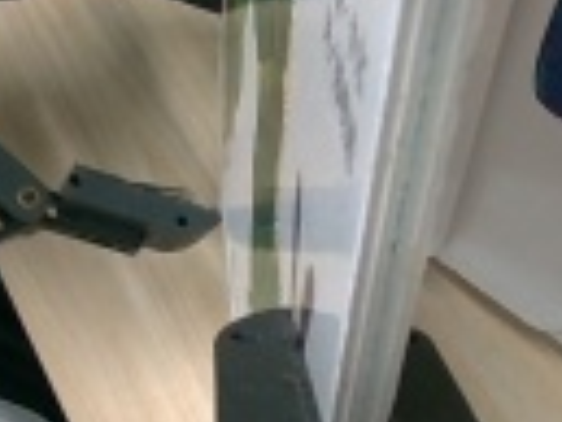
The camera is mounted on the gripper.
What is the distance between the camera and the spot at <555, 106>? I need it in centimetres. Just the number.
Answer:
22.3
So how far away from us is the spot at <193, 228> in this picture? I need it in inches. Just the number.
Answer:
8.5
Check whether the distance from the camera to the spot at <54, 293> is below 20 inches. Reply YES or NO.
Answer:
YES
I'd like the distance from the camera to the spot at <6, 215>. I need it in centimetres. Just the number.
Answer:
20.0
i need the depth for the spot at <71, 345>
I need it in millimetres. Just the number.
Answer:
278
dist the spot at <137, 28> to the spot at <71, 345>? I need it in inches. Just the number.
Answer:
3.9
